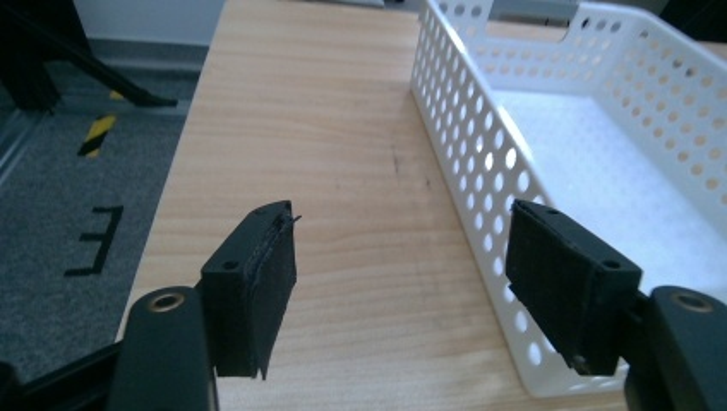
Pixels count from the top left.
**Is the point at <624, 158> farther from the camera than the point at <479, 175>, or is it the other way around?**
The point at <624, 158>

**Has the point at <573, 26> got more than 20 cm of space between it and the camera?**
Yes

**The point at <403, 47> vs the point at <431, 41>, which is nearer the lens?**
The point at <431, 41>

**The point at <479, 175> to the point at <674, 93>, how far in centimeters?**
21.4 cm

**From where the camera is, is the point at <506, 88> the more distant one compared to the point at <674, 93>?**
Yes

